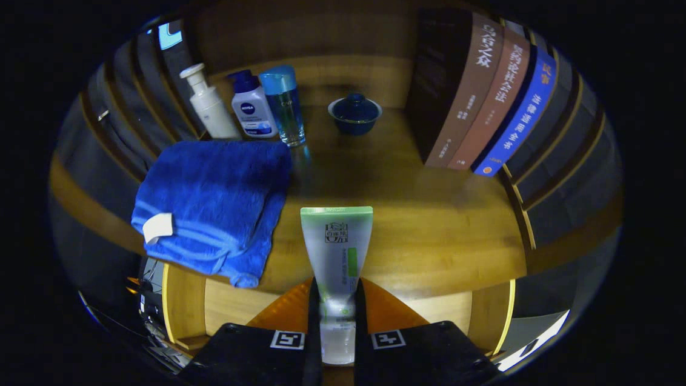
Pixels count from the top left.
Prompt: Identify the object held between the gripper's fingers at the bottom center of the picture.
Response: It is a squeeze tube, whitish with green at its top end.

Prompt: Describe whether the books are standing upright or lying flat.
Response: The books are standing upright.

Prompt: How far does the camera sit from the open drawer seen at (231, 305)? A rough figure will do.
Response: 245mm.

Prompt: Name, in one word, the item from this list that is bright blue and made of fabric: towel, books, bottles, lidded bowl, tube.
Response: Towel

